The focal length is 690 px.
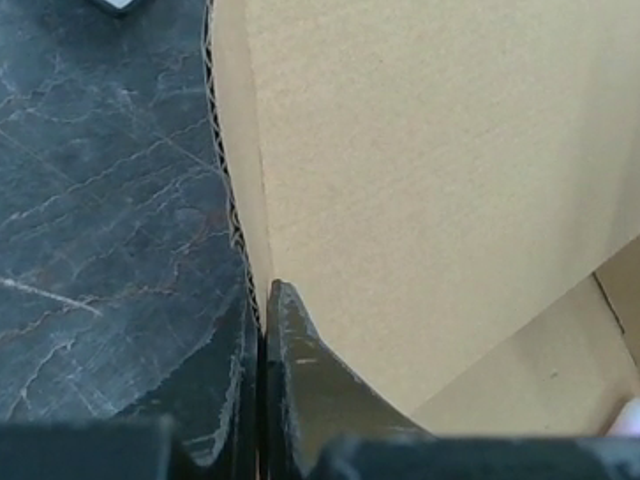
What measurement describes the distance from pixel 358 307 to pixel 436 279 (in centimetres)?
3.1

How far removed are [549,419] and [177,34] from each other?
269 mm

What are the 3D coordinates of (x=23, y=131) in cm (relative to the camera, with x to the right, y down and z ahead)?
(-11.4, -4.2, 25.6)

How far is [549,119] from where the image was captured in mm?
216

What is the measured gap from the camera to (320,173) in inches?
6.44

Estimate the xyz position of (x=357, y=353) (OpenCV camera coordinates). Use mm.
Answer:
(10, 33, 203)

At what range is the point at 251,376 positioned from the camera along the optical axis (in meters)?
0.10

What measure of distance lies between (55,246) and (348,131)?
14.3cm

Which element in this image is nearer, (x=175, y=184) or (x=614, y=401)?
(x=175, y=184)

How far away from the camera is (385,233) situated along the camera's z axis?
0.19 m

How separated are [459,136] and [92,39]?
166 millimetres

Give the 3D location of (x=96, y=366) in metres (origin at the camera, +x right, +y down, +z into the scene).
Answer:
(-0.084, 0.047, 0.256)

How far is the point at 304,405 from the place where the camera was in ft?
0.28

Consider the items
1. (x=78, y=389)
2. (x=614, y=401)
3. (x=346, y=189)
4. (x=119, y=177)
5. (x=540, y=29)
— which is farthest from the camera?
(x=614, y=401)

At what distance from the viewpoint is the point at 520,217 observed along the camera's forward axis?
22.8cm

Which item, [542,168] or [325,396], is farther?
[542,168]

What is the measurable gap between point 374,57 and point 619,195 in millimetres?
149

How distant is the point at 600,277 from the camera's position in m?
0.41

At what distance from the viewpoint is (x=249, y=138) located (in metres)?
0.15

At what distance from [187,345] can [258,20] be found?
0.17 m

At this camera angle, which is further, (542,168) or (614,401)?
(614,401)

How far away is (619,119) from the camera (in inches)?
9.63

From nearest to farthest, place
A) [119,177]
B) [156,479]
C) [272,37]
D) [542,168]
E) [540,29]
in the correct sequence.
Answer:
[156,479] → [272,37] → [540,29] → [542,168] → [119,177]
